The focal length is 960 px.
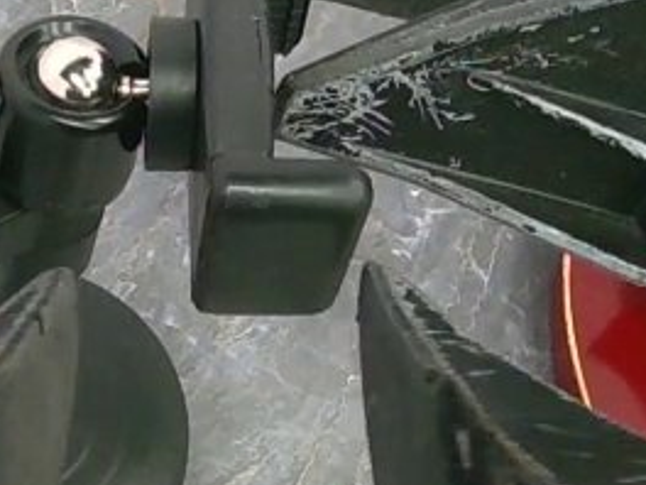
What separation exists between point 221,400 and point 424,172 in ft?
0.56

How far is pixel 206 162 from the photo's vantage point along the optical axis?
14.1 cm

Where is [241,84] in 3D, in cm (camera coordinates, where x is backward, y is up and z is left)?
(-14.7, 2.5, 1.3)

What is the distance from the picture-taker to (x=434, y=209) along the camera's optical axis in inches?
15.66

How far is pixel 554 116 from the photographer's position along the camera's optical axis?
0.17m

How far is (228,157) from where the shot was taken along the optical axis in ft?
0.45

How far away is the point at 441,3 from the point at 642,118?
0.08 m

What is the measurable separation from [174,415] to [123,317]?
0.118 feet

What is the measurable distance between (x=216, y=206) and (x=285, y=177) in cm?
1.1

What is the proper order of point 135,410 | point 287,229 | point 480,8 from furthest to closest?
point 135,410 → point 480,8 → point 287,229

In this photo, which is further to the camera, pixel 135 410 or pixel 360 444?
pixel 360 444

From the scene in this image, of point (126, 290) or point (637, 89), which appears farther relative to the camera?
point (126, 290)

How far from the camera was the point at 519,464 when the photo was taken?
0.08 meters

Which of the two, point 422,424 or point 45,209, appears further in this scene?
point 45,209

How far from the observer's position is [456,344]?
0.11 meters

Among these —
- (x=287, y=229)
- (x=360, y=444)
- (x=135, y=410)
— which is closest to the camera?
(x=287, y=229)

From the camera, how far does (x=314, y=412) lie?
0.34m

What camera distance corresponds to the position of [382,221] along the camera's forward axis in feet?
1.27

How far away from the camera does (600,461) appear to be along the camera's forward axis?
0.08 meters

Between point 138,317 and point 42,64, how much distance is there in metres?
0.17

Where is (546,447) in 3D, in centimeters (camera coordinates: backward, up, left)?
(-8.5, -1.7, -1.9)

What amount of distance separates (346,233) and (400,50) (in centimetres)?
3.9

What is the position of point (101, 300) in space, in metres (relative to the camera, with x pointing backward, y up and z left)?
(-0.314, -0.019, 0.073)
